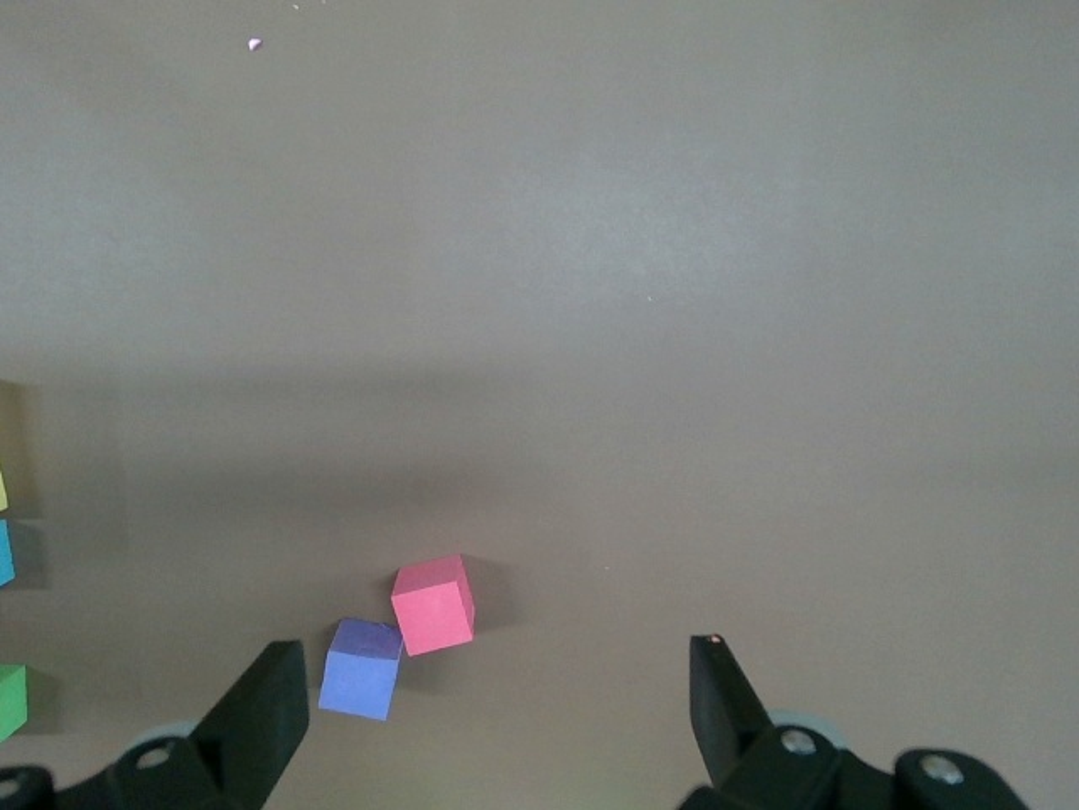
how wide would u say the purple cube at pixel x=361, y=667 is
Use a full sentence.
The width across the purple cube at pixel x=361, y=667 works out to 6.2 cm.
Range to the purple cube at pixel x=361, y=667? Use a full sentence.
In camera coordinates, the purple cube at pixel x=361, y=667 has a depth of 57.8 cm.
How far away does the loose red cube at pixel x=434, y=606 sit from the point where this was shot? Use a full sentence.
From where the picture was taken, the loose red cube at pixel x=434, y=606 is about 56.8 cm away.
